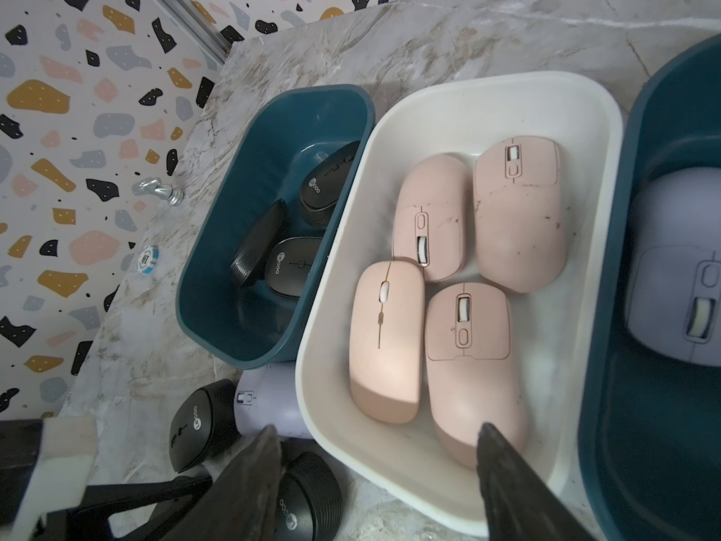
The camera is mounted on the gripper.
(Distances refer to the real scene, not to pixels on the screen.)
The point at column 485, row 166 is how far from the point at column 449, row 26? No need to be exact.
204 mm
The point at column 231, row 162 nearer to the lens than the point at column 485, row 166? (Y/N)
N
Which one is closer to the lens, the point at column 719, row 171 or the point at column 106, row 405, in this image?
the point at column 719, row 171
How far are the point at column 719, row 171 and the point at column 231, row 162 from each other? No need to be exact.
376 mm
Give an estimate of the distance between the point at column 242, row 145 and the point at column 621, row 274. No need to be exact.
343 mm
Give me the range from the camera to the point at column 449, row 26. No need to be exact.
323 mm
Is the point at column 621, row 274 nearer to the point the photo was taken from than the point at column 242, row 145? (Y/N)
Y
